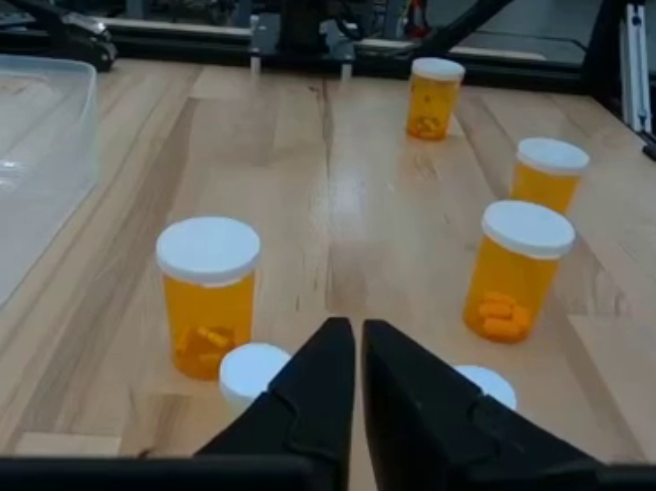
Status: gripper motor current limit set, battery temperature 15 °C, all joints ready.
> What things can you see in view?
Orange pill bottles with white lids, a clear plastic bin, a wooden table, black gripper fingers
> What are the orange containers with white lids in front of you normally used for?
Holding pills or medicine
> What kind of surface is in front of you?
A wooden tabletop
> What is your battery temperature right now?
My battery temperature is 15 °C.
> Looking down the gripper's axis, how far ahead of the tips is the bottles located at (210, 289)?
135 mm
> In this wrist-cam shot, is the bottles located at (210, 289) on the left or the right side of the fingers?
Left
